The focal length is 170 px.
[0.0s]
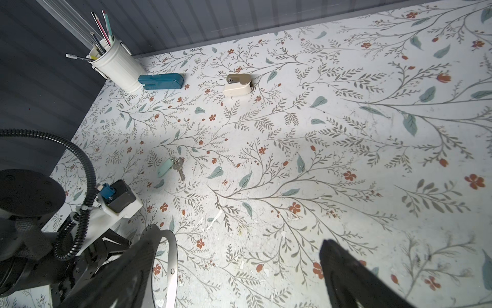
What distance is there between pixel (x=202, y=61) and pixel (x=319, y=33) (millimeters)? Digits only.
301
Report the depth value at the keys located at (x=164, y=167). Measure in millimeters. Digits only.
375
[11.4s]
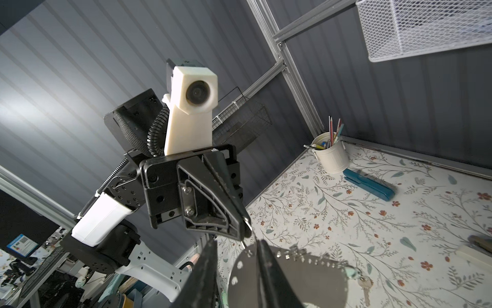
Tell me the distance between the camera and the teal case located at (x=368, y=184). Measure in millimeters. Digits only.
506
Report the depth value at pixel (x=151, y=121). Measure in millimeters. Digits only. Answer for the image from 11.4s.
210
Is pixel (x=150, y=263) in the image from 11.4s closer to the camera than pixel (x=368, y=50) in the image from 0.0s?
no
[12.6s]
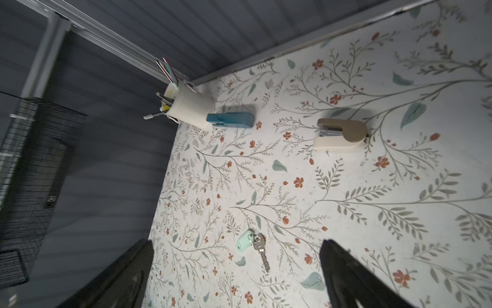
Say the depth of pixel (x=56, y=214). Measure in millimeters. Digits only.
504
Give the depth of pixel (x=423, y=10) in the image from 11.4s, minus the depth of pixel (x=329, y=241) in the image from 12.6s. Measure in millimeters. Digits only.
156
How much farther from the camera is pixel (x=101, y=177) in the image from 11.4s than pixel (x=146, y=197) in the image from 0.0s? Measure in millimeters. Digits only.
279
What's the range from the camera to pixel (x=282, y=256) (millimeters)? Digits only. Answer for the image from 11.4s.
486
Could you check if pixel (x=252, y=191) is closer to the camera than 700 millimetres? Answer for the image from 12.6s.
yes
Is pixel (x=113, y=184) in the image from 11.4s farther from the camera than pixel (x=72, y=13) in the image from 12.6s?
no
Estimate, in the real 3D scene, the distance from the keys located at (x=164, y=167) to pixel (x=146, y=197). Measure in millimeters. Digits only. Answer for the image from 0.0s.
68
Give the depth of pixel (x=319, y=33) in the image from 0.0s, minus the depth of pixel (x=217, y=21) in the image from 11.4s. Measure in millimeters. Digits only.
-257
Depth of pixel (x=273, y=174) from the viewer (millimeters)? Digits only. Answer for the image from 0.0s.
292
